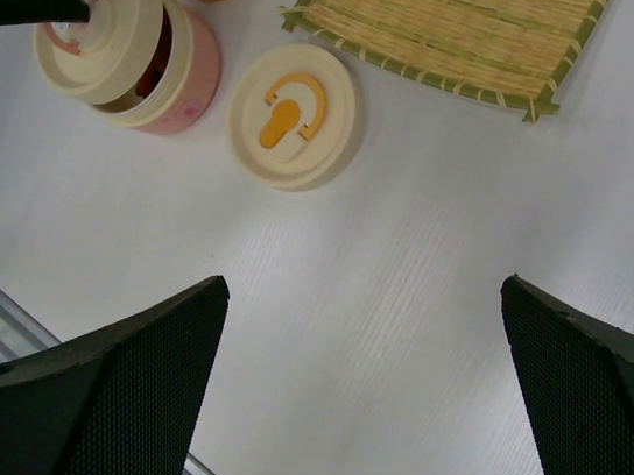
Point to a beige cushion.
No beige cushion in this image.

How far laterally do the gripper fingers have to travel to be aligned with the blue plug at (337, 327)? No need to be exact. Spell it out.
No blue plug in view.

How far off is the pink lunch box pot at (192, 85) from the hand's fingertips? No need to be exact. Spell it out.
Two hundred ninety-two millimetres.

